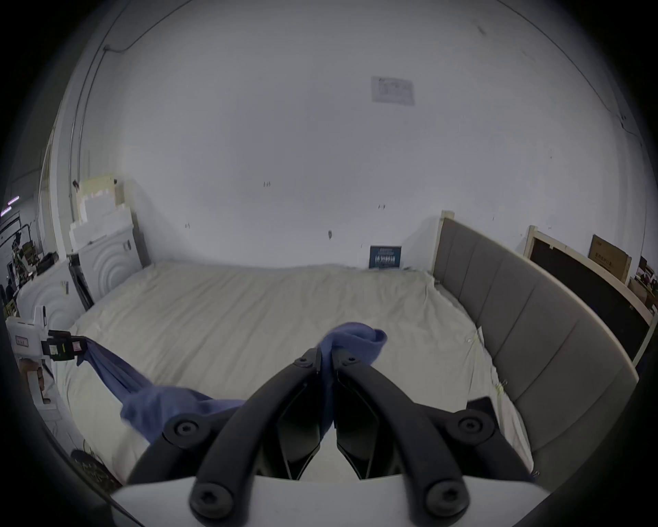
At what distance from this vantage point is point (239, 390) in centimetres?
39.6

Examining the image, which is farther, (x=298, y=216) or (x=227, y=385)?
(x=298, y=216)

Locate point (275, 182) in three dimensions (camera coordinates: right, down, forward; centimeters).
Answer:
(-28.4, -43.4, 95.0)

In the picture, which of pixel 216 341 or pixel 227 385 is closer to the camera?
pixel 227 385

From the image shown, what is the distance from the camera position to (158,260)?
115.3 cm

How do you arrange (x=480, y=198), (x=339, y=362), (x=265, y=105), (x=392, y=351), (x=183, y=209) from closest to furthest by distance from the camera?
(x=339, y=362), (x=392, y=351), (x=265, y=105), (x=480, y=198), (x=183, y=209)

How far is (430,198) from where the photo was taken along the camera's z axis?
0.91m

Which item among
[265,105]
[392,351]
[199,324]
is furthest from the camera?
[265,105]

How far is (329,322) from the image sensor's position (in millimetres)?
647

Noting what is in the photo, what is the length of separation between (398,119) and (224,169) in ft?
3.21

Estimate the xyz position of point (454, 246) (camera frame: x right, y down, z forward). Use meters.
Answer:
(0.543, -0.077, 0.731)

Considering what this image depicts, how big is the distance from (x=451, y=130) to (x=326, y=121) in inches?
26.24

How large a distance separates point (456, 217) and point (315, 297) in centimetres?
87.6

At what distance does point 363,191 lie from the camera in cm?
93.5

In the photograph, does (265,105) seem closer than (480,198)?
Yes

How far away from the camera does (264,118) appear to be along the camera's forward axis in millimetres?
808

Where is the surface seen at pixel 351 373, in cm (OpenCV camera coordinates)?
(0.9, 4.7, 7.4)

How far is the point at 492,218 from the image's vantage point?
0.89m

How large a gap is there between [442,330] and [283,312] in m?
0.57

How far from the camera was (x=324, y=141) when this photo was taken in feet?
2.78

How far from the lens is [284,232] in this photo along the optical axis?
1056mm

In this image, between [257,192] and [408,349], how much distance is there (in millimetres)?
1015

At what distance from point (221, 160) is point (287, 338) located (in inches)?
40.29
